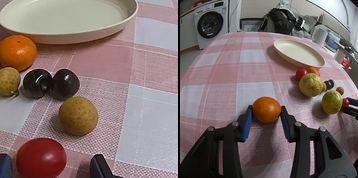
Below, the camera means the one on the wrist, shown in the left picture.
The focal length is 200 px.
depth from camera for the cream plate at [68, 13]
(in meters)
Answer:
It's roughly 0.29 meters from the lens.
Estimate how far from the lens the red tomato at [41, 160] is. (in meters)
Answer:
The red tomato at [41, 160] sits about 0.11 meters away.
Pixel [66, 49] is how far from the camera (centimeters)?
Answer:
23 centimeters from the camera.
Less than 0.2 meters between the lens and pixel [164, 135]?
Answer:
yes
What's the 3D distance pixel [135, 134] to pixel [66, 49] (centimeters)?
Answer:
I'd say 13 centimeters.
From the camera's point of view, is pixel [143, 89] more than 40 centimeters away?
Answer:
no
